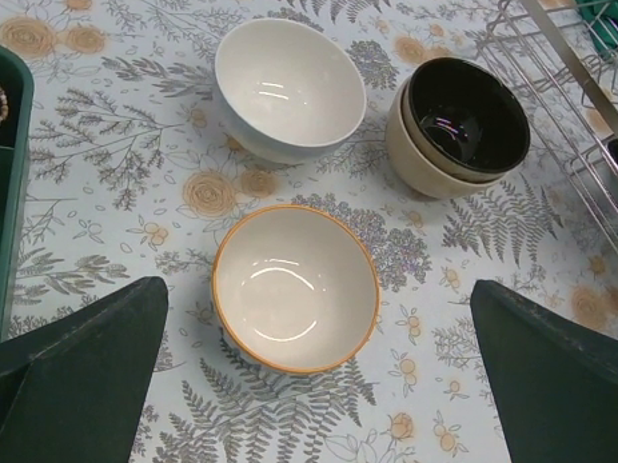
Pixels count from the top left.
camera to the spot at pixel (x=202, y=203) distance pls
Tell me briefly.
The spot at pixel (x=202, y=203) appears at a camera distance of 390 mm.
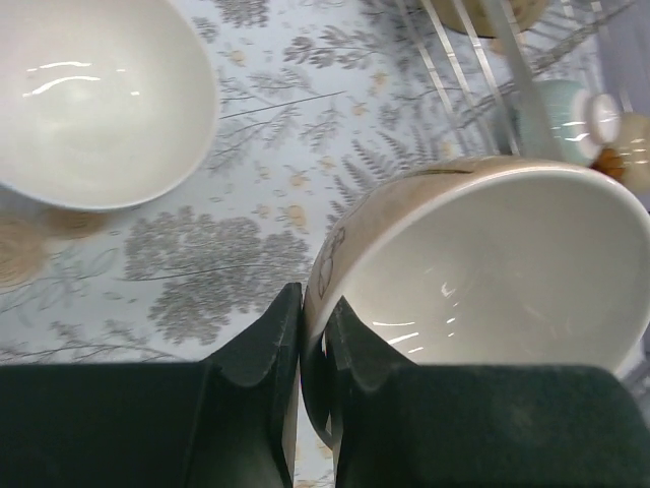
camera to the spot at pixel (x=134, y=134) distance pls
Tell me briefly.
The spot at pixel (x=134, y=134) appears at a camera distance of 243 mm.
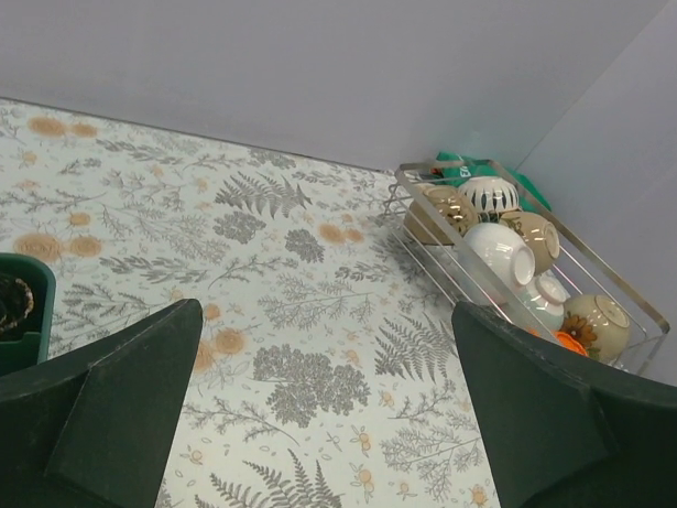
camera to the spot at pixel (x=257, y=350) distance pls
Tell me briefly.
The spot at pixel (x=257, y=350) appears at a camera distance of 439 mm.
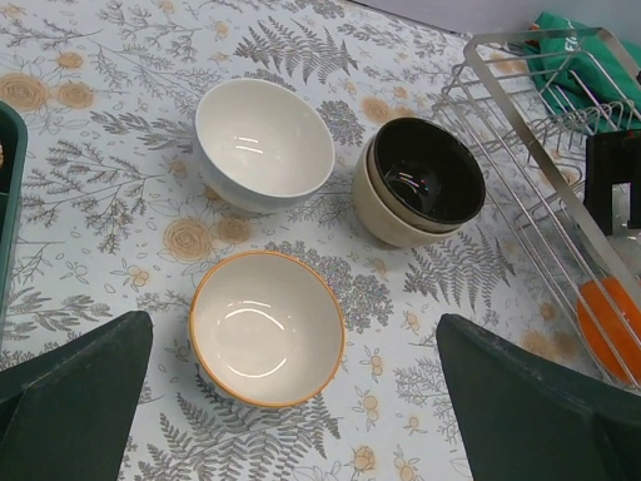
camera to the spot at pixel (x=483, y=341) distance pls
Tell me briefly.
The spot at pixel (x=483, y=341) appears at a camera distance of 118 mm.
